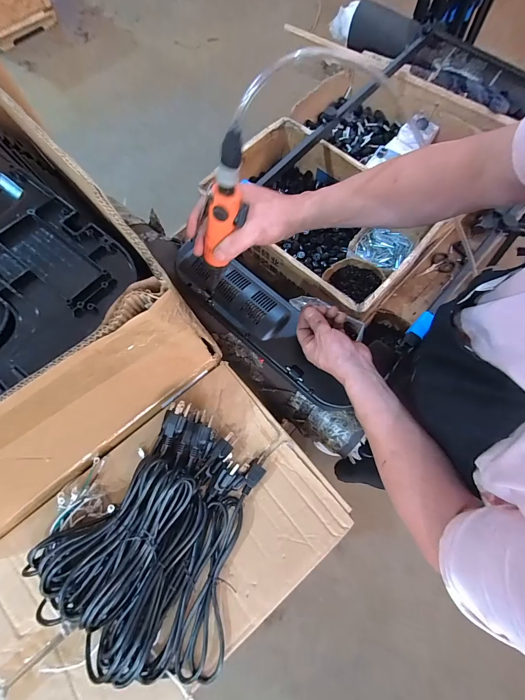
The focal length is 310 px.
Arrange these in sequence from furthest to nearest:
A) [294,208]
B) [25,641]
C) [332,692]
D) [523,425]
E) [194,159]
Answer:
[194,159] → [332,692] → [25,641] → [294,208] → [523,425]

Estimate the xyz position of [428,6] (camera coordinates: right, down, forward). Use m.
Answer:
(0.482, -1.000, 0.899)

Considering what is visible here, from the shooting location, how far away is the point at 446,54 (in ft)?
2.884

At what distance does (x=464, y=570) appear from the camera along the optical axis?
291 mm

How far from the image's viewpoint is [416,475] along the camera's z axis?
399 mm

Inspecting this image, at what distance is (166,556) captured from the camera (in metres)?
0.454

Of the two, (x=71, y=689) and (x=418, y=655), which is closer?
(x=71, y=689)

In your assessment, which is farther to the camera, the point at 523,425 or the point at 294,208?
the point at 294,208

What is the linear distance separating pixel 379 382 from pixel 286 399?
210mm

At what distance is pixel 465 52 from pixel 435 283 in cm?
63.3

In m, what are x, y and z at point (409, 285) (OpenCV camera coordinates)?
(0.439, -0.193, 0.924)

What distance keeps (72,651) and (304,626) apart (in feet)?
3.488

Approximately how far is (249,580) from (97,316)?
1.447ft

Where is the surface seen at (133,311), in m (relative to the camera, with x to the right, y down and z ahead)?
(-0.126, -0.038, 0.301)

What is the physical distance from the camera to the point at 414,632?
1189 millimetres

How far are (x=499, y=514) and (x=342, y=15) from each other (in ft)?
4.722

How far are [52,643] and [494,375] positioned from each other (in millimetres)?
689

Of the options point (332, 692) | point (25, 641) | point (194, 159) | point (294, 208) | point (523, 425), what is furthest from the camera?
point (194, 159)

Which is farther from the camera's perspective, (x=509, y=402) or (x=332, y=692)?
(x=332, y=692)

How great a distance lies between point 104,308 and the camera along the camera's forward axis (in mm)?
350

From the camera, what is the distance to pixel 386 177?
0.408 metres

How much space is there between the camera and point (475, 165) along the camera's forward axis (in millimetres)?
374

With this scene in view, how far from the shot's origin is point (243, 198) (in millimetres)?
395
